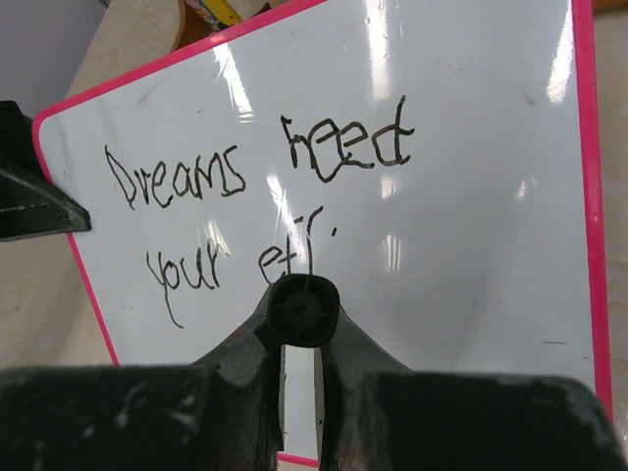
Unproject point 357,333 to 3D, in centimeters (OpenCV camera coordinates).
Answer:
(1.1, 2.4, 9.8)

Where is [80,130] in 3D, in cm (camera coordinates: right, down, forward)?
(-16.3, -7.5, 26.5)

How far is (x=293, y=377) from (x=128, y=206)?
0.533 feet

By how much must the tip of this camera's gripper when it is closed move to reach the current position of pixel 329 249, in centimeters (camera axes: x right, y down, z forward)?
(1.2, -1.4, 6.0)

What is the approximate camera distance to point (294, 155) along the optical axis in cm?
20.3

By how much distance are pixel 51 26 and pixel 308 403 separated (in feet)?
2.68

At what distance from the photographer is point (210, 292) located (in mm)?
255

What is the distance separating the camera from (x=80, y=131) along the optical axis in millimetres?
266

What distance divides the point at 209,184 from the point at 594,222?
19.5 centimetres

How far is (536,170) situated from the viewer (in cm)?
15.9

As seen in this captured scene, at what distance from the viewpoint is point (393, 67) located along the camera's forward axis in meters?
0.17

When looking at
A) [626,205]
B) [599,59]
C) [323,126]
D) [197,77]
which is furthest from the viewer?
[599,59]

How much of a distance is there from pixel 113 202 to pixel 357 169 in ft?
0.60

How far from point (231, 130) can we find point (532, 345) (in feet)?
0.62

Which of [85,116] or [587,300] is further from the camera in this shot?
[85,116]

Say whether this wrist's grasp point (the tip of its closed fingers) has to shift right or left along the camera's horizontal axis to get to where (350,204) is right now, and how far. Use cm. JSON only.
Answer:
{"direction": "right", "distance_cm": 2.2}

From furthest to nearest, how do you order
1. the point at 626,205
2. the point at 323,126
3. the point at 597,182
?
the point at 626,205 > the point at 323,126 > the point at 597,182

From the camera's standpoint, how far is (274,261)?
0.745 feet

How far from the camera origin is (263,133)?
0.21 meters

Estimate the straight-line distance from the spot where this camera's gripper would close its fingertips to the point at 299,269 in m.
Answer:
0.07

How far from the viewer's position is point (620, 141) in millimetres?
263

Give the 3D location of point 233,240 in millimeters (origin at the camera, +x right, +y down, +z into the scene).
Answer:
(-50, 2, 236)

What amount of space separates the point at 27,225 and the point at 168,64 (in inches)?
7.10

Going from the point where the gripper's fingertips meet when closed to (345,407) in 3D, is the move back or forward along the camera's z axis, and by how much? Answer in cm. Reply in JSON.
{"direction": "back", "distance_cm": 10.4}

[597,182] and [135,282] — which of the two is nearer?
[597,182]

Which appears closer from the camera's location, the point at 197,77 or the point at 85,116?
the point at 197,77

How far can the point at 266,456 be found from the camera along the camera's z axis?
7.6 centimetres
